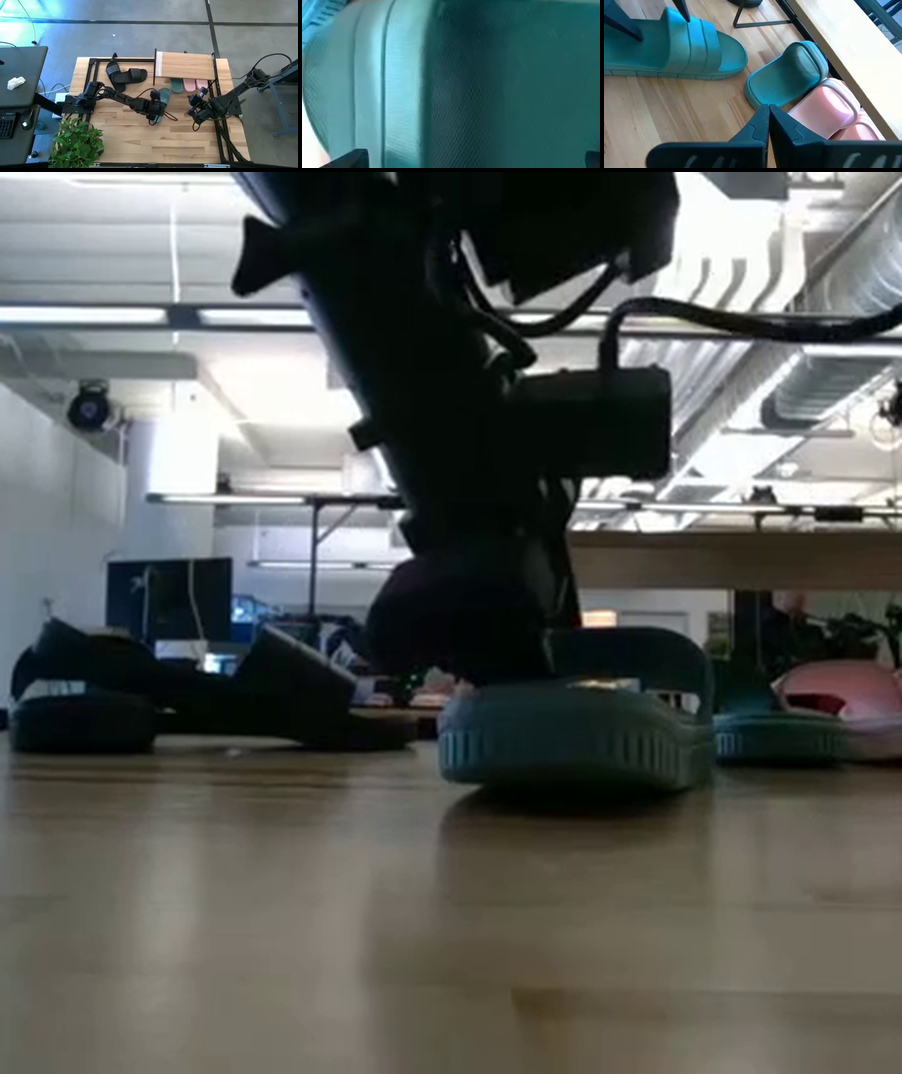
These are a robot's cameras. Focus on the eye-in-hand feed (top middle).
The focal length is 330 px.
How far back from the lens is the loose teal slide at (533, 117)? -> 117 mm
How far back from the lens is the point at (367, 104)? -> 117 mm
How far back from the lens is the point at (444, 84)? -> 126 mm
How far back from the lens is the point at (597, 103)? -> 106 mm
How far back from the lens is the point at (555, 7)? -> 114 mm
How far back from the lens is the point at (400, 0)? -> 111 mm
